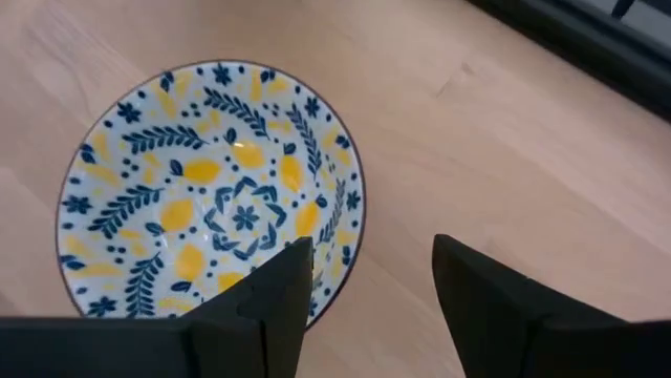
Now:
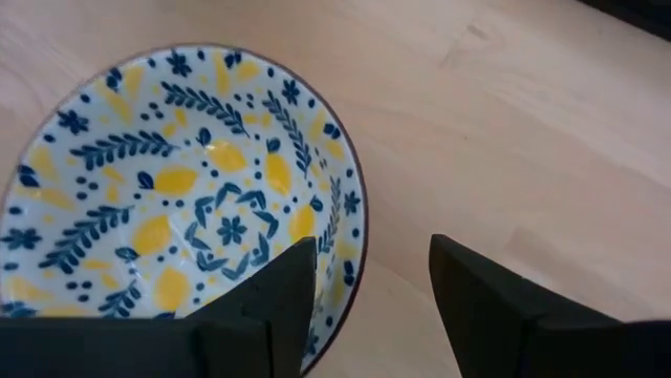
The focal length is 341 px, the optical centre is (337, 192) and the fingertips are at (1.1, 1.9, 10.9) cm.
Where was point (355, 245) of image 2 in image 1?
[353, 233]
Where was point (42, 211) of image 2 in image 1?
[94, 184]
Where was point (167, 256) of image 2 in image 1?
[187, 235]
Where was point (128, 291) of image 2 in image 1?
[153, 260]
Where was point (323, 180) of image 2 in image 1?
[330, 181]
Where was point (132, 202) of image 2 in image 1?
[163, 185]
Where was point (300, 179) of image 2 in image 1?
[309, 179]
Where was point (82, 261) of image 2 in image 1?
[119, 230]
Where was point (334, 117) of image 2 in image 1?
[346, 131]
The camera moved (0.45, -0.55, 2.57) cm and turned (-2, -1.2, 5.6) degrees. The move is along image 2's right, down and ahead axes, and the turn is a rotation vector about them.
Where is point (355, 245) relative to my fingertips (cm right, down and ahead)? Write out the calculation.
Same point in image 1: (353, 233)
Lens distortion: small
With the camera's turn undone = (353, 233) rotated by (2, 1.2, -5.6) degrees = (363, 219)
Shift in y = 219 − 245 = -26 px
Pixels from centre = 219 − 192 = 27 px
Depth = (focal length × move down − pixels from centre × move ahead) ÷ shift = (341 × (-0.55) − 27 × 2.57) ÷ (-26) = (-187.55 − 69.39) ÷ (-26) = -256.94 ÷ (-26) = 9.9 cm
Right of the camera = (x − centre x) × depth ÷ focal length = (355 − 337) × 9.9 ÷ 341 = 0.5 cm
Down from the camera = (y − centre y) × depth ÷ focal length = (245 − 192) × 9.9 ÷ 341 = 1.5 cm
From the fingertips = (right, down, depth) − fingertips = (0.5, 1.5, 9.9) − (1.1, 1.9, 10.9) = (-0.6, -0.4, -1.0) cm
Would the fingertips close on that exact spot? yes
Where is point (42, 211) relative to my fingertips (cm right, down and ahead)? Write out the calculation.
Same point in image 1: (94, 184)
Lens distortion: small
With the camera's turn undone = (94, 184) rotated by (2, 1.2, -5.6) degrees = (104, 195)
Shift in x = 104 − 42 = 62 px
Pixels from centre = 104 − 337 = -233 px
Depth = (focal length × move right − pixels from centre × move ahead) ÷ shift = (341 × 0.45 − (-233) × 2.57) ÷ 62 = (153.45 − (-598.81)) ÷ 62 = 752.26 ÷ 62 = 12.1 cm
Right of the camera = (x − centre x) × depth ÷ focal length = (42 − 337) × 12.1 ÷ 341 = -10.5 cm
Down from the camera = (y − centre y) × depth ÷ focal length = (211 − 192) × 12.1 ÷ 341 = 0.7 cm
From the fingertips = (right, down, depth) − fingertips = (-10.5, 0.7, 12.1) − (1.1, 1.9, 10.9) = (-11.6, -1.2, 1.2) cm
Would the fingertips close on that exact spot? no
